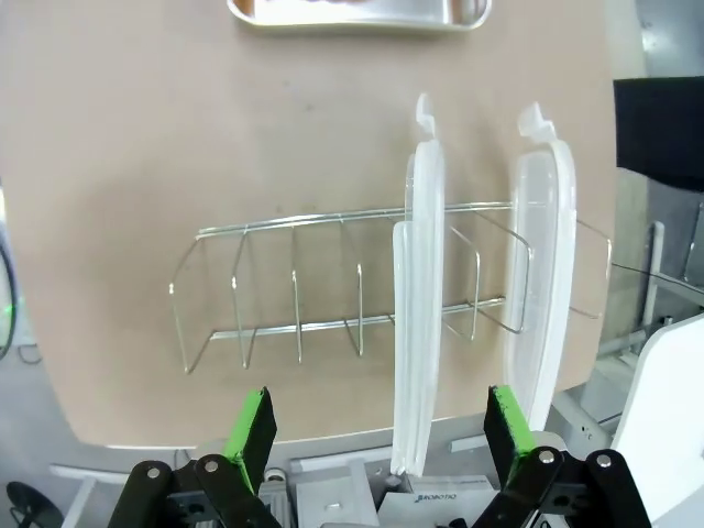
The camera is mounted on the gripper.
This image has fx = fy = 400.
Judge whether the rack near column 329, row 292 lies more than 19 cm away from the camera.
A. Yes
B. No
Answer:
A.
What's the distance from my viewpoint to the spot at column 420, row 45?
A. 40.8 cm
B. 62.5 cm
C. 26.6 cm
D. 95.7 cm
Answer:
C.
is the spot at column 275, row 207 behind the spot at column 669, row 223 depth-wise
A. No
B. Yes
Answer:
A.
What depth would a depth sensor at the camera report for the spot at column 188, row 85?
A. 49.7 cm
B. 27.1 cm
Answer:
B.
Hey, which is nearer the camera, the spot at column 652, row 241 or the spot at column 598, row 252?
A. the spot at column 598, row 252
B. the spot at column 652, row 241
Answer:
A.
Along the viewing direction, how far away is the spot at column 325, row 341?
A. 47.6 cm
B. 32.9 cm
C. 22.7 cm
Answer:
B.
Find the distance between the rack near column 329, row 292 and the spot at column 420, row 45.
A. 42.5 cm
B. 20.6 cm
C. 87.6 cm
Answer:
B.
